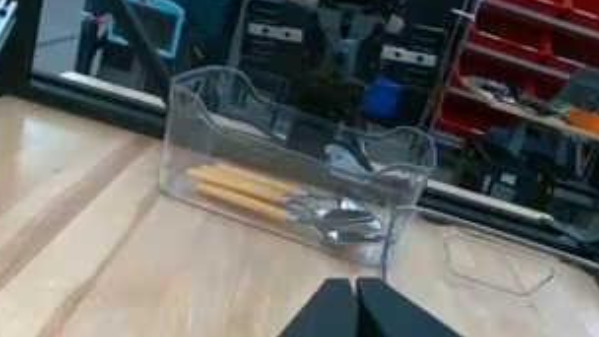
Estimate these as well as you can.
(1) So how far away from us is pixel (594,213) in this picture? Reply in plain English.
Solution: The distance between the lens and pixel (594,213) is 300.6 cm.
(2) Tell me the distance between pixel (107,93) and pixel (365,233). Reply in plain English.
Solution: Between pixel (107,93) and pixel (365,233), the distance is 39.4 cm.
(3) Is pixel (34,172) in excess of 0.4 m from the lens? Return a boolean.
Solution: true
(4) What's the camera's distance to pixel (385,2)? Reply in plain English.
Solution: Pixel (385,2) is at a depth of 57.7 cm.
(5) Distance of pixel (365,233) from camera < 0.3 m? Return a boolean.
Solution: false
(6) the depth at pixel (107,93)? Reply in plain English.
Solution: Pixel (107,93) lies at roughly 78.8 cm from the camera.
